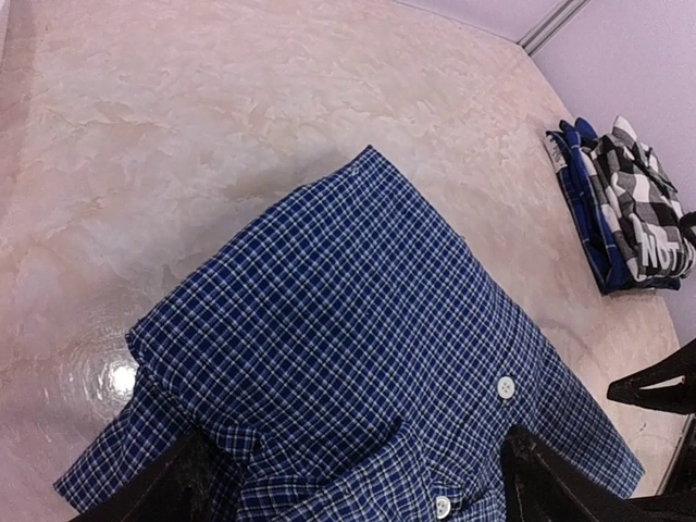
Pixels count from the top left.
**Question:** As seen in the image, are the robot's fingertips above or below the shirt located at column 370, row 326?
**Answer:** below

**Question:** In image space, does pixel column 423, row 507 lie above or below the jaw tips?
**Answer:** below

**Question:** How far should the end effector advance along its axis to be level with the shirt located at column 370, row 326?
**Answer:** ~8.0 cm

